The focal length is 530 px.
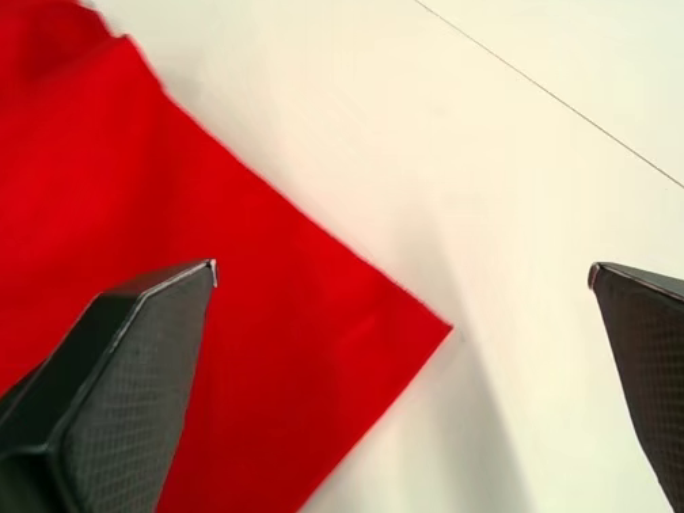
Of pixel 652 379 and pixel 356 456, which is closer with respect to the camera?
pixel 652 379

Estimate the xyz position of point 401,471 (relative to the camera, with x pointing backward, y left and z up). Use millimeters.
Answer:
(-140, -15, -56)

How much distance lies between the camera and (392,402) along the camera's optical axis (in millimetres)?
148

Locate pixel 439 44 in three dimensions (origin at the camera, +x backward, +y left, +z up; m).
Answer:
(-0.219, -0.041, 0.090)

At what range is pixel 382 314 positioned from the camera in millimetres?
159

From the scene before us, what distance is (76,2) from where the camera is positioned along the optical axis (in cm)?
21.9

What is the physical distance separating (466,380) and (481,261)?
0.128 ft

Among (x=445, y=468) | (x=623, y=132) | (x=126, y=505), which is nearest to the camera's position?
(x=126, y=505)

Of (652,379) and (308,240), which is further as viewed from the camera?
(308,240)

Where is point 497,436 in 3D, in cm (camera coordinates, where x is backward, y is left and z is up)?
(-14.2, -4.2, -4.8)

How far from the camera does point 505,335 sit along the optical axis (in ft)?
0.508

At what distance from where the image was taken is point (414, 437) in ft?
0.470

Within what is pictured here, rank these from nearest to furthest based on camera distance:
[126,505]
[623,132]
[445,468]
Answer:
[126,505], [445,468], [623,132]

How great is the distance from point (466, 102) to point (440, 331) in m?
0.097

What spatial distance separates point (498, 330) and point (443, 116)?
0.088 meters

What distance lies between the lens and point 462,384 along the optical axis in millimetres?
149

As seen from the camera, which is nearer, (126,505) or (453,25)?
(126,505)

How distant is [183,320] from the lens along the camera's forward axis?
0.088m

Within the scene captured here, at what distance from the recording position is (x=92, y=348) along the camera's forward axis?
0.065 metres

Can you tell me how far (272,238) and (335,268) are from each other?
0.023 m

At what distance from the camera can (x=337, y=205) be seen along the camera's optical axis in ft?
0.587

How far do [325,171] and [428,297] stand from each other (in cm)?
5.9

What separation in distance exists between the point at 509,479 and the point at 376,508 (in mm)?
35
